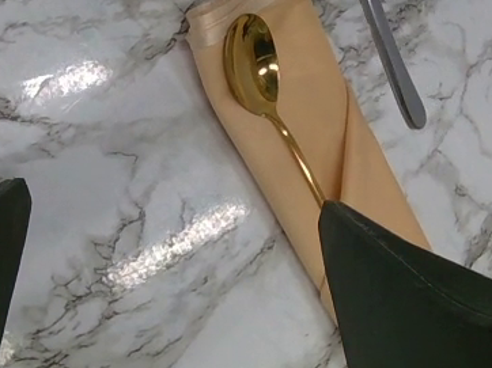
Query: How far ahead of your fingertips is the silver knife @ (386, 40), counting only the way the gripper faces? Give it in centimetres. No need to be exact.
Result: 13 cm
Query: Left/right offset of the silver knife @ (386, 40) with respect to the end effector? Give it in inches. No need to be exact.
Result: 4 in right
